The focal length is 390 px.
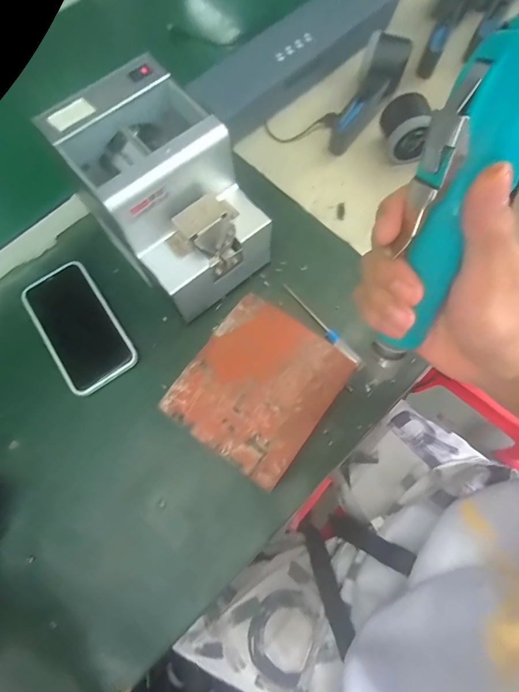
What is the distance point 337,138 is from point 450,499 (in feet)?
1.516

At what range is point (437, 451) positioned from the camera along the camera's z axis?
53.5 cm

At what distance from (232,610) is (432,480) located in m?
0.301

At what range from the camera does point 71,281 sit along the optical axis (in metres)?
0.434

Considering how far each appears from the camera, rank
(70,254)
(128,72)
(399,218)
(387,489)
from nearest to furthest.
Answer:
(399,218) → (128,72) → (70,254) → (387,489)

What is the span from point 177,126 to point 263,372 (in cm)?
25.9

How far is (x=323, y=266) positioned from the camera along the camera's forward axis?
0.442 metres

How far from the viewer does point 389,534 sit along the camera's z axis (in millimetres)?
448

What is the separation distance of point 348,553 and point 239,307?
0.347 meters

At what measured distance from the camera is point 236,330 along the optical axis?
37.9cm

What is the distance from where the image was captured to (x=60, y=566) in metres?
0.358

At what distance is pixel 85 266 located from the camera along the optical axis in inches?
17.30

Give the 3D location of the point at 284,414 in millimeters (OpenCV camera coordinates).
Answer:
(22, 63, 353)

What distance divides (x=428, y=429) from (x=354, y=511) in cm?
16.0

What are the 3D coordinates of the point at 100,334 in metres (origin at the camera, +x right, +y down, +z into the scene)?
(-0.170, -0.012, 0.412)

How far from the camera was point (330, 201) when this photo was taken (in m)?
0.468

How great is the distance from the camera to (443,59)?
1.737 ft

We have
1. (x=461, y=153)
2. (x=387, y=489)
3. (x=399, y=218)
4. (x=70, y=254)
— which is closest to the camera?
(x=461, y=153)

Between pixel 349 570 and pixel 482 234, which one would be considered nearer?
pixel 482 234

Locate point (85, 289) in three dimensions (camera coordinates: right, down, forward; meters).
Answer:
(-0.194, -0.063, 0.430)

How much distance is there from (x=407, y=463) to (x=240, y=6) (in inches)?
73.18

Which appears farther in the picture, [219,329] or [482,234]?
[219,329]

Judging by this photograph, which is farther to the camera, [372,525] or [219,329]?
[372,525]
